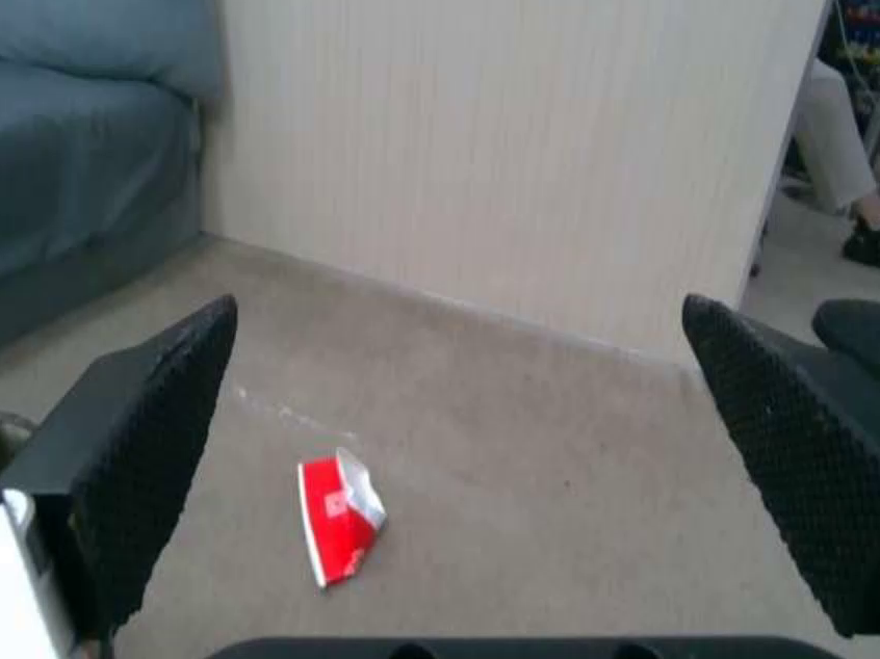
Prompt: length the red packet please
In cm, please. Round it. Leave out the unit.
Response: 14

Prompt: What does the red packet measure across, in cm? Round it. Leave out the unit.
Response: 10

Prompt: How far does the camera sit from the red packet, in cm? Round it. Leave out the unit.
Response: 65

